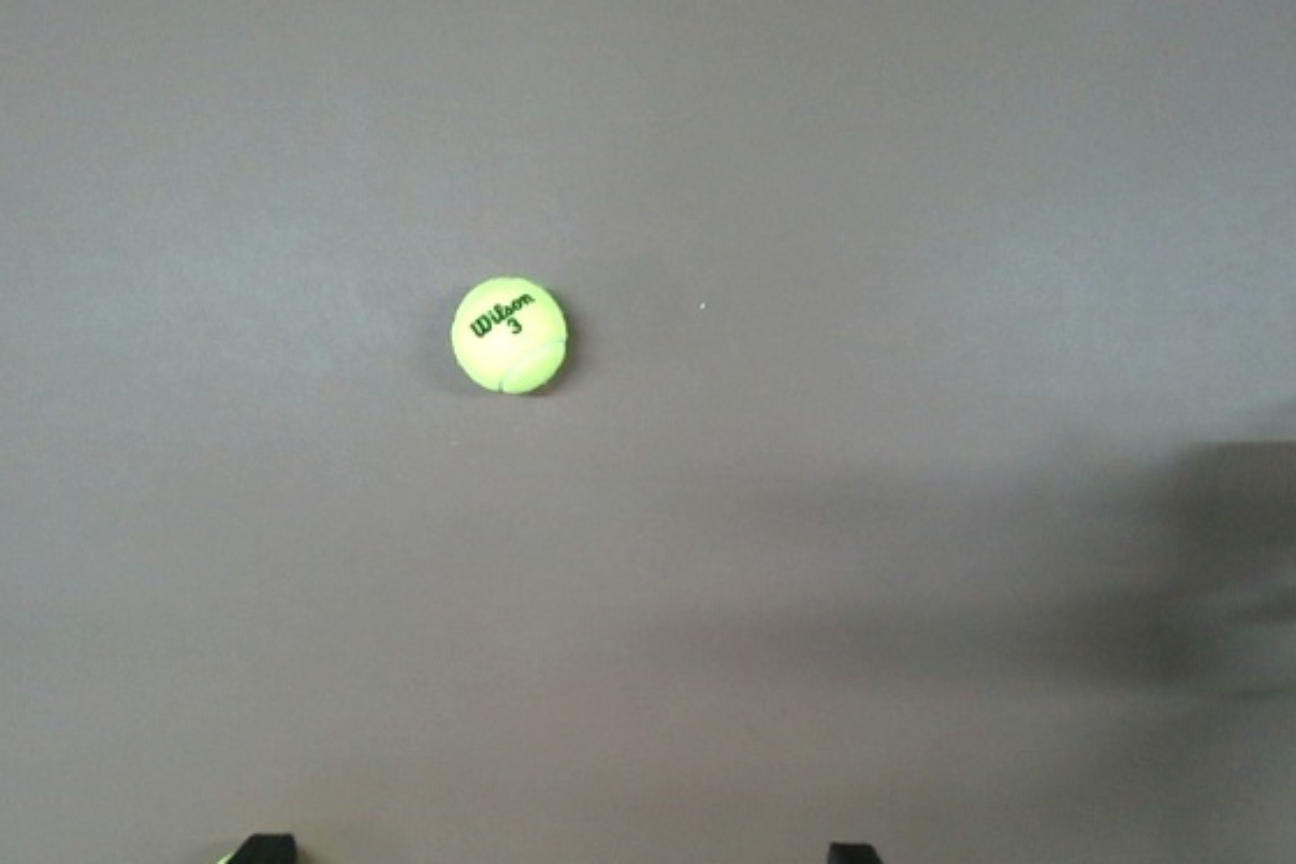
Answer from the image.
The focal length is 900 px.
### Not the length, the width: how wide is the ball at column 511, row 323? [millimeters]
67mm

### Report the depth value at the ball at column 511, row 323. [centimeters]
52cm

